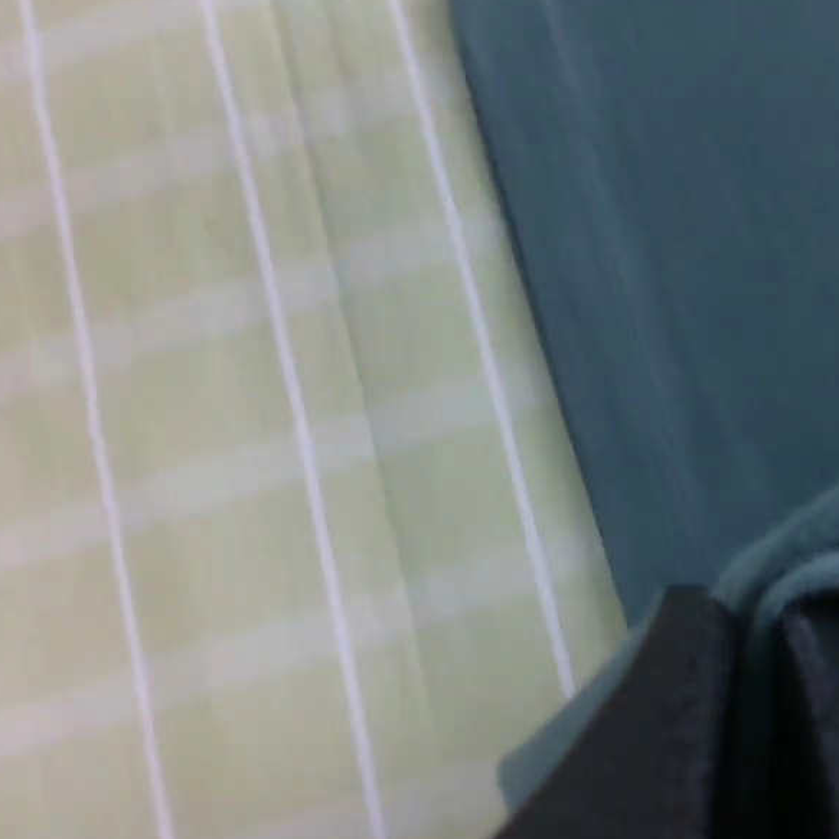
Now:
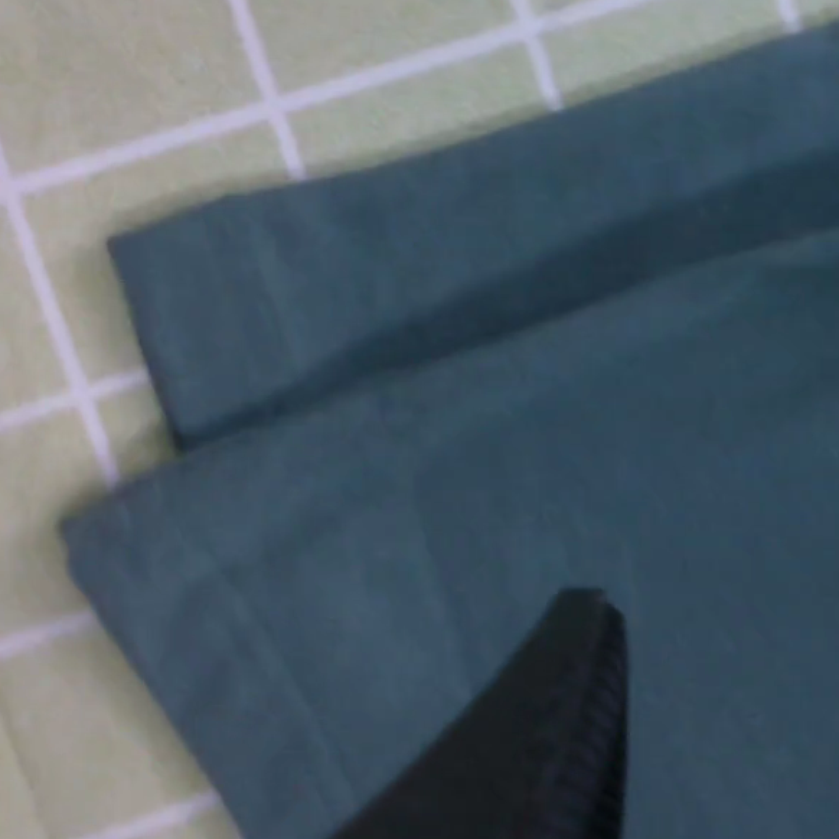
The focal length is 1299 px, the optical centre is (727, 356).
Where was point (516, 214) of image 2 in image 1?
out of view
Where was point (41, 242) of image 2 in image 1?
out of view
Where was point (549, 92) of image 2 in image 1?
out of view
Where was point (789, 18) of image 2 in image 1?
out of view
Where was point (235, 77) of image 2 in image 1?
out of view
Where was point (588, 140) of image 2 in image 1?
out of view
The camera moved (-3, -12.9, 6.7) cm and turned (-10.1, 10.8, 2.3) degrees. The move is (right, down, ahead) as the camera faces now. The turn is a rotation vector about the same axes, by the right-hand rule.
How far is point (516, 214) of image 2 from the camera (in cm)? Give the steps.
In image 1: out of view, so can't triangulate
Depth: about 23.5 cm
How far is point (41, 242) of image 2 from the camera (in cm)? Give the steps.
In image 1: out of view, so can't triangulate
Depth: about 23.3 cm
